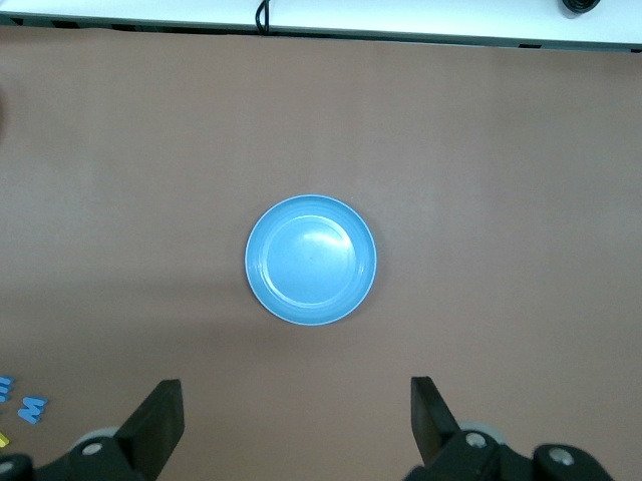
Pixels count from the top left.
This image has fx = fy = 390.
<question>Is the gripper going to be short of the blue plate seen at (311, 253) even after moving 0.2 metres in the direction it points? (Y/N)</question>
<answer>Y</answer>
